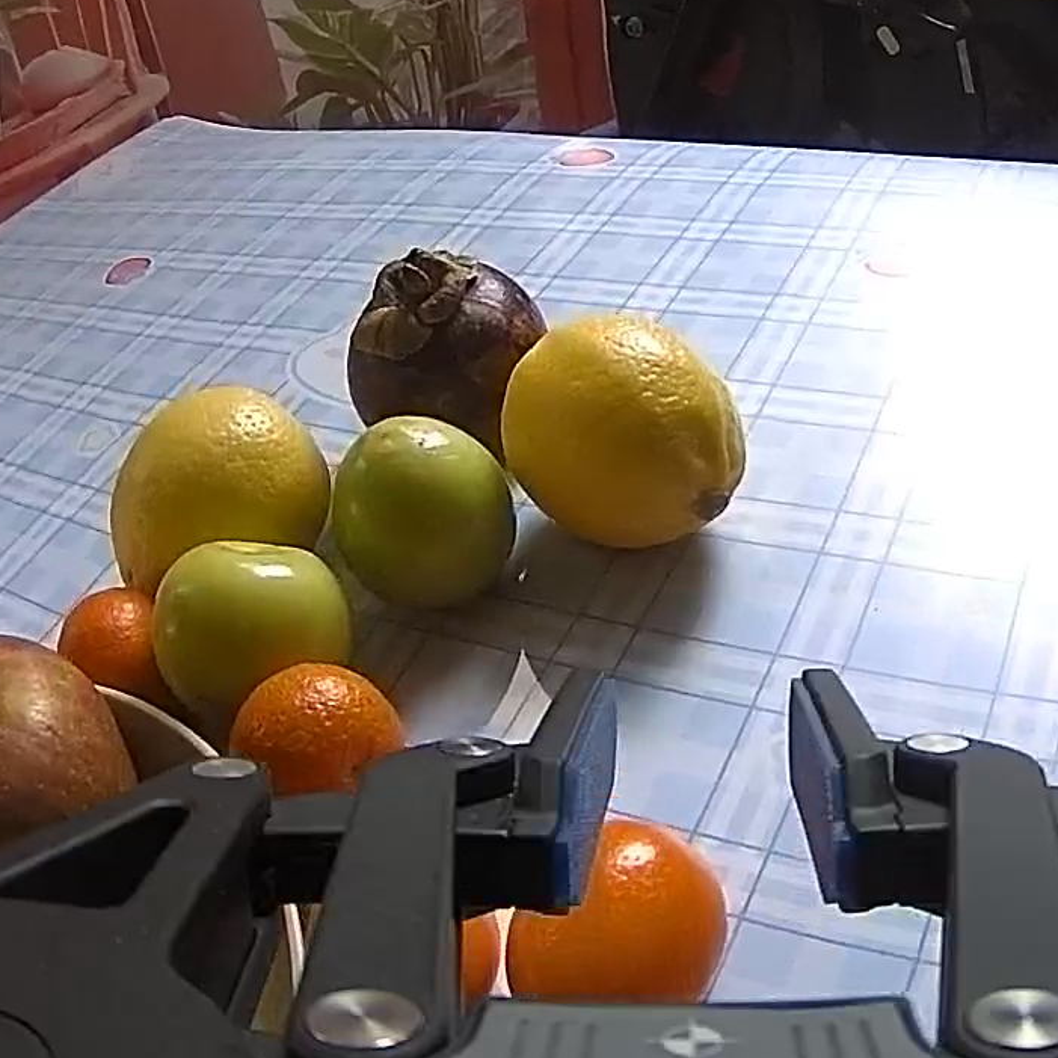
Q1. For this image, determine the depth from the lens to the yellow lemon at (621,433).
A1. about 262 millimetres

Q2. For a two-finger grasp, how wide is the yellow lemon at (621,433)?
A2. about 60 millimetres

